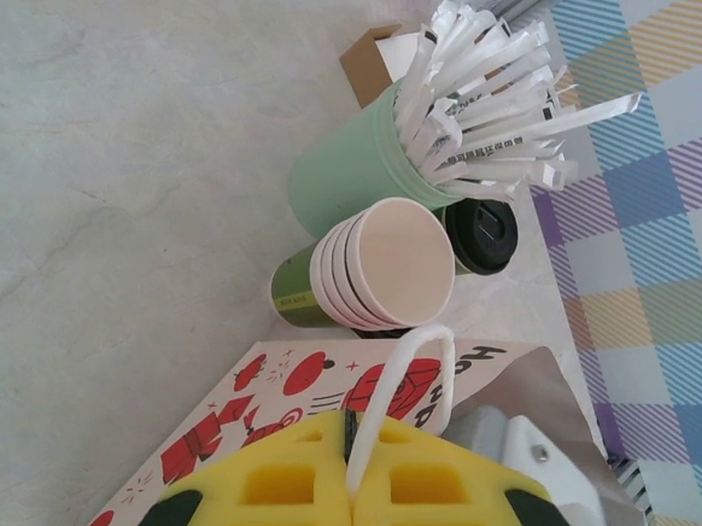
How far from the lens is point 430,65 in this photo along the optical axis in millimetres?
299

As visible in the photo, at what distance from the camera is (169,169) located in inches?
15.66

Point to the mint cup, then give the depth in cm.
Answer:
(356,174), 38.2 cm

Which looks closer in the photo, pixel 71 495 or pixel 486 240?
pixel 71 495

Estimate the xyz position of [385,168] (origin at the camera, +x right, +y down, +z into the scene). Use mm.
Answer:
(26, -71, 357)

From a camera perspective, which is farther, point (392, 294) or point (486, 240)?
point (486, 240)

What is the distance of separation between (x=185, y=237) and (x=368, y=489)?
363 millimetres

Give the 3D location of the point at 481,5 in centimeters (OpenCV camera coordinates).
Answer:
(20.8, -40.9, 74.3)

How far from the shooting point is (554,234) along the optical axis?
77.8 centimetres

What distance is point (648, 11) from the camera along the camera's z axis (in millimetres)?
623

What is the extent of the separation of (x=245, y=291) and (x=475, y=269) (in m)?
0.208

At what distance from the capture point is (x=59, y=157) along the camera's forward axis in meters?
0.350

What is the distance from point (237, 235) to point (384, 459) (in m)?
0.370

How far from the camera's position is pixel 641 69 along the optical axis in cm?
64.1

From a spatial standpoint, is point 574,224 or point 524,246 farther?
point 574,224

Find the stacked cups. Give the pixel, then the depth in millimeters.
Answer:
(385,264), 321 millimeters

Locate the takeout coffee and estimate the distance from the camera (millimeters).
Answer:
(481, 234), 427 millimeters

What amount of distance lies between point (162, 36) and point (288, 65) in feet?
0.424

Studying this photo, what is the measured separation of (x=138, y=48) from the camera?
403 mm

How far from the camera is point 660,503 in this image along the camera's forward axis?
0.718 metres
